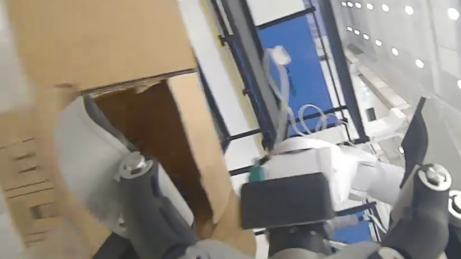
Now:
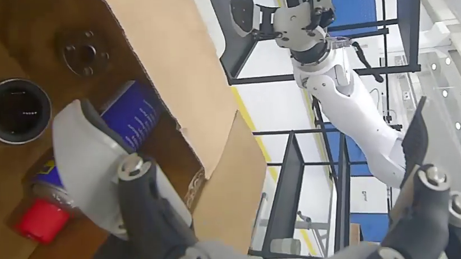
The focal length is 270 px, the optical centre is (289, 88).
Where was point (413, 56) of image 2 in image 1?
[361, 130]
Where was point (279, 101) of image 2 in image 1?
hidden
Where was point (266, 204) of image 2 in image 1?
out of view
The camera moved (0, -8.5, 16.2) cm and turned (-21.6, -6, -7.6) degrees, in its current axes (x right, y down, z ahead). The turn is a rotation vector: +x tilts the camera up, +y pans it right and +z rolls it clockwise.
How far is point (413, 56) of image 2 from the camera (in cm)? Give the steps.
Match in image 1: (361, 130)
Lens distortion: small
Corrected for the turn = (361, 130) rotated by (21.6, 6, 7.6) degrees = (393, 38)
Shift in x = 393 - 413 = -20 px
Pixels from centre = 393 - 289 = 104 px
Depth = (focal length · move right - pixels from centre · move ahead) / shift = (270 · 0 - 104 · 16.2) / (-20) = (0 - 1684.8) / (-20) = -1684.8 / (-20) = 84.2 cm
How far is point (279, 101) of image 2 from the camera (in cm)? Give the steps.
Match in image 1: hidden, so can't triangulate
Depth ≈ 272.8 cm
